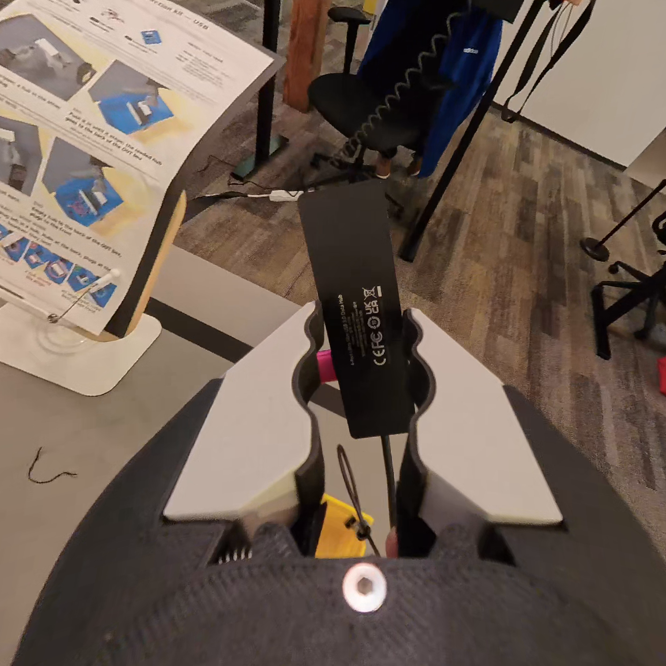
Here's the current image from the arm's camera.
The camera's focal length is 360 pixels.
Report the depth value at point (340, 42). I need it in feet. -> 12.0ft
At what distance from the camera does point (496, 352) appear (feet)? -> 5.8ft
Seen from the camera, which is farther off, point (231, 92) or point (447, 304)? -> point (447, 304)
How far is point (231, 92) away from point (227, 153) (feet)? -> 6.3ft
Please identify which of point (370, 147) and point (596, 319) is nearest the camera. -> point (370, 147)
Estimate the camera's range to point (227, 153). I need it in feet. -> 7.2ft
